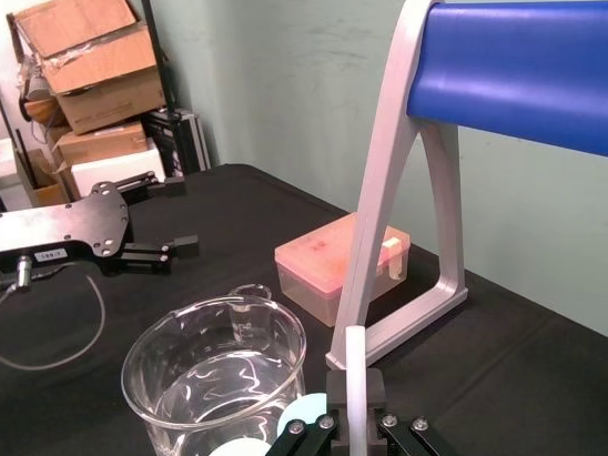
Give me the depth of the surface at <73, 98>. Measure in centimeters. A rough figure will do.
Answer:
157 centimeters, roughly.
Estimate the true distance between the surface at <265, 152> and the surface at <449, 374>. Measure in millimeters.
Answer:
It comes to 1092 millimeters.
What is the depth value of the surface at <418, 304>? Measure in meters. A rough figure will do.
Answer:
About 0.40 meters from the camera.
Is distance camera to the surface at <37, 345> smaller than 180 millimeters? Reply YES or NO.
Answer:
NO
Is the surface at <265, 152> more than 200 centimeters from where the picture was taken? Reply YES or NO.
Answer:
NO
